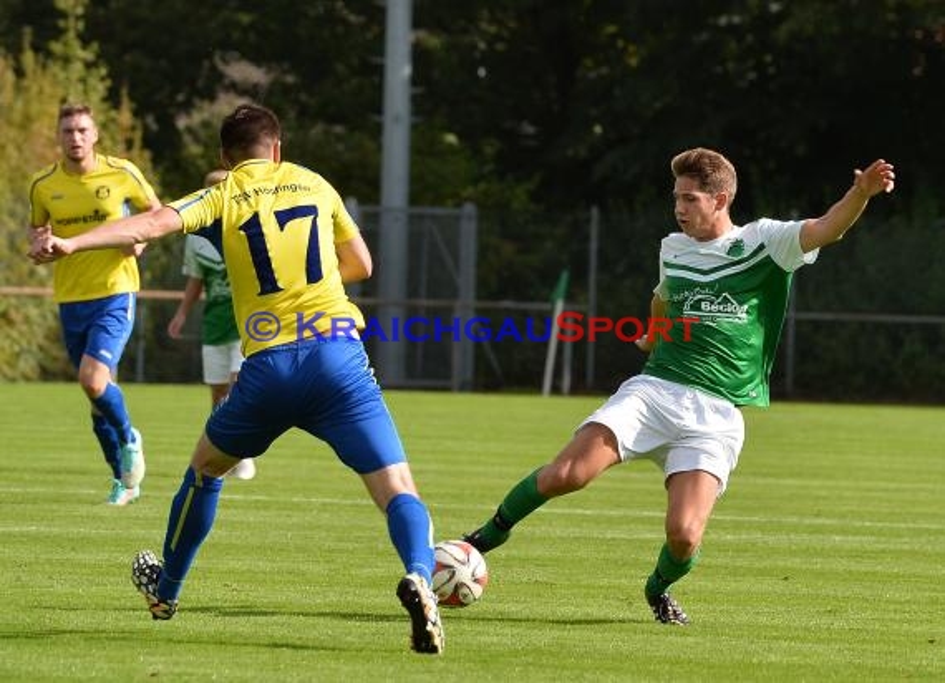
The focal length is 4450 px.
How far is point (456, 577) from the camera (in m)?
18.000
